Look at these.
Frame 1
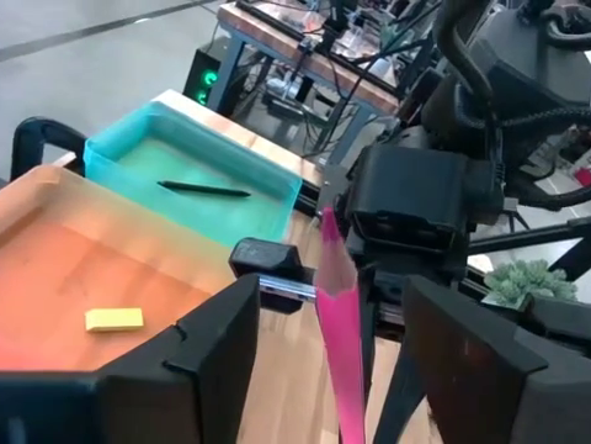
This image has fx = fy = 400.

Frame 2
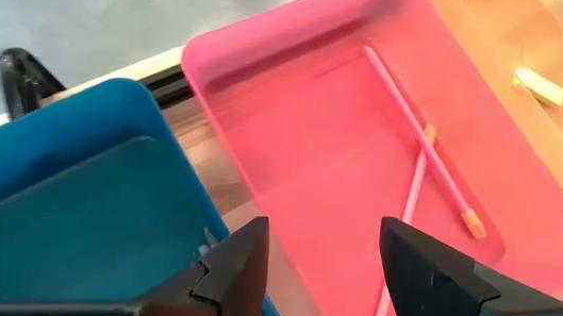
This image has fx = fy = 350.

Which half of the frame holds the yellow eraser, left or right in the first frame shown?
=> Left.
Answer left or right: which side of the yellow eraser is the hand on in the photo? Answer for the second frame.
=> Left.
